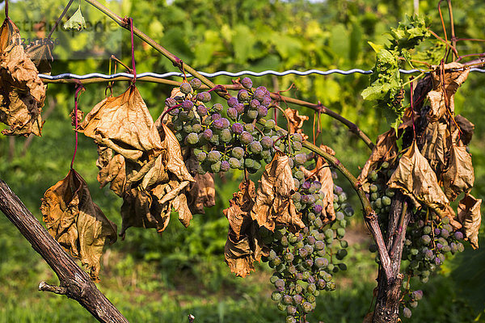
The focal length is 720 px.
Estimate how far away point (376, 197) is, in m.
0.766
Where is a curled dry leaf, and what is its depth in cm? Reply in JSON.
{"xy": [159, 189], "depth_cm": 69.4}
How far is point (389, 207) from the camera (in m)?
0.762
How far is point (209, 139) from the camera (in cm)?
67.1
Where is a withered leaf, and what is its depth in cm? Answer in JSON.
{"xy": [77, 221], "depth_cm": 73.3}
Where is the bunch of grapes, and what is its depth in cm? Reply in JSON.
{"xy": [225, 127], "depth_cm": 67.2}
